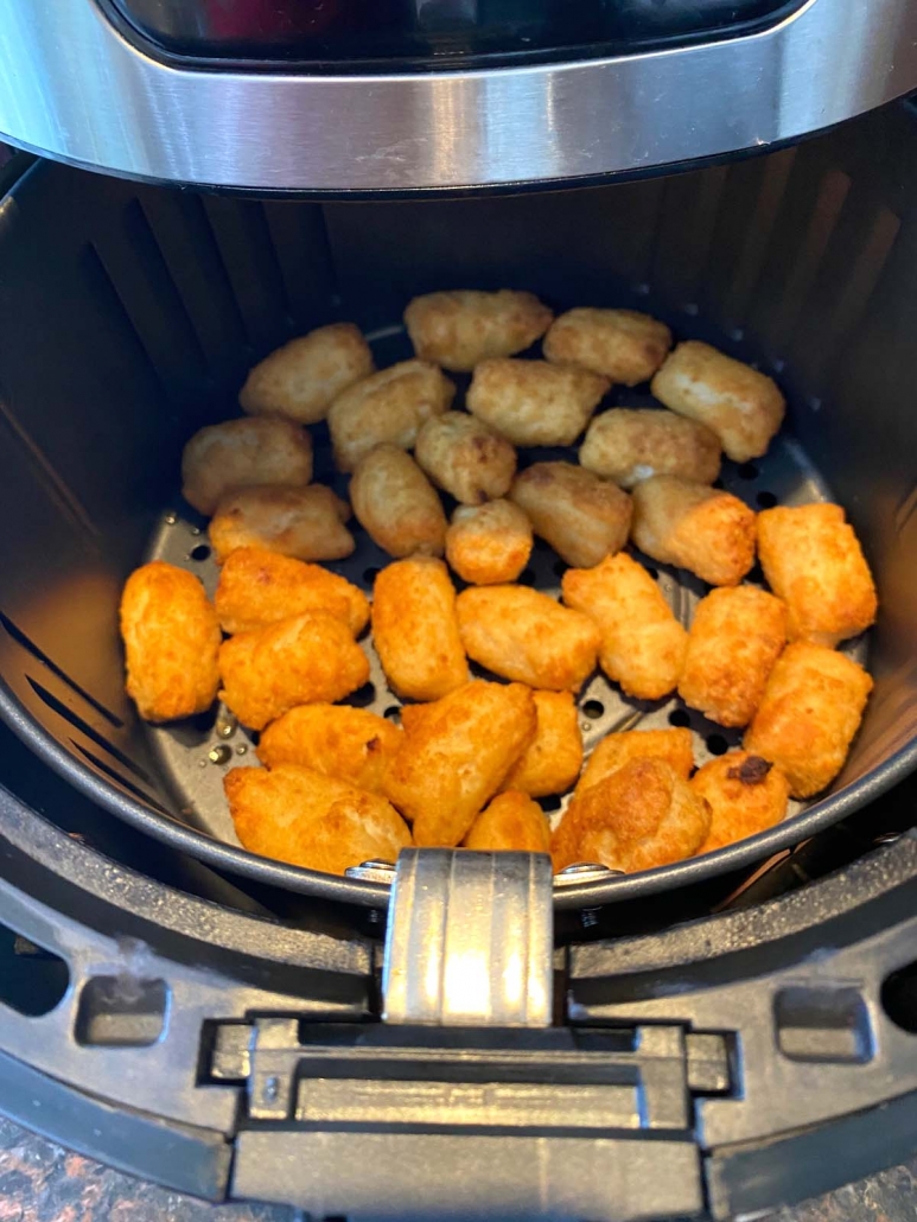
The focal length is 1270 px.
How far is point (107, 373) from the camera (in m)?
0.276
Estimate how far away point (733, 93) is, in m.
0.189
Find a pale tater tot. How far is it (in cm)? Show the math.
Position in the image: (313, 818)
Edge pixels: (228, 799), (408, 842)
Apparent size = √((408 − 228)² + (842 − 799)²) = 185 px
Physical size ≈ 3.6 cm
Depth = focal length × physical size ÷ apparent size = 1270 × 3.6 ÷ 185 = 24.7 cm
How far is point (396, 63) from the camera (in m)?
0.187
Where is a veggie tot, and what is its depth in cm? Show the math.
Position in the image: (809, 715)
Edge pixels: (790, 793), (827, 649)
Apparent size = √((827 − 790)² + (793 − 649)²) = 149 px
Physical size ≈ 3.1 cm
Depth = focal length × physical size ÷ apparent size = 1270 × 3.1 ÷ 149 = 26.4 cm
